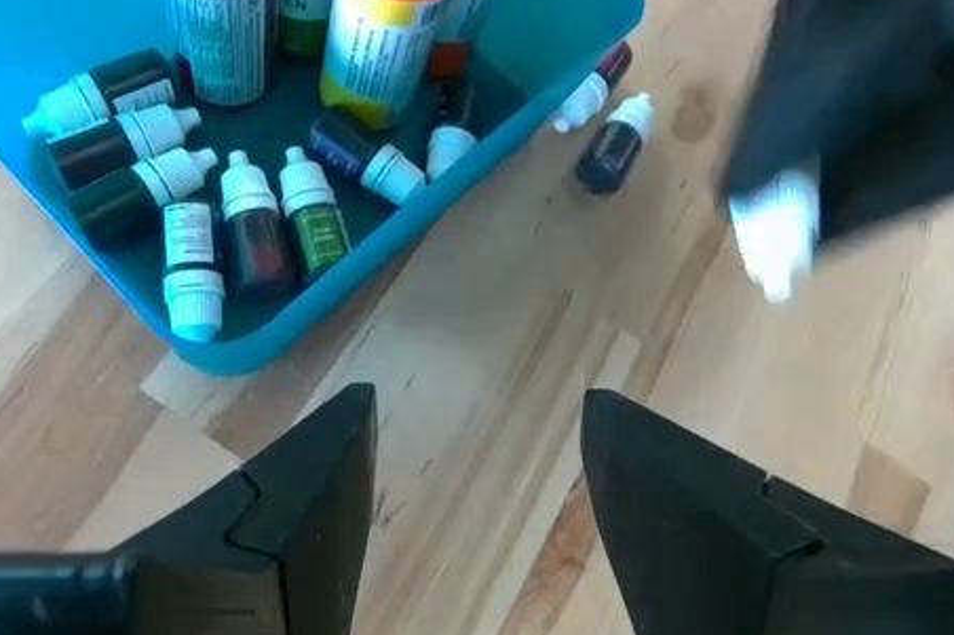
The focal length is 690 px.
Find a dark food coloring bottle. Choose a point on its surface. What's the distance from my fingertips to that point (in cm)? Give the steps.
Where the fingertips would meet: at (494, 423), depth ≈ 11.0 cm
Dark food coloring bottle: at (254, 235), depth ≈ 21.2 cm
Forward = object depth - fingertip depth = 21.2 - 11.0 = 10.2 cm
Right of the fingertips ≈ -6.5 cm
Down from the fingertips ≈ -4.0 cm
Straight-line distance = √(forward² + right² + down²) = √(10.2² + (-6.5)² + (-4.0)²) = 12.7 cm
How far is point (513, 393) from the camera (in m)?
0.235
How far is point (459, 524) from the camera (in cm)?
21.6
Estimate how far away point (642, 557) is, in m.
0.085
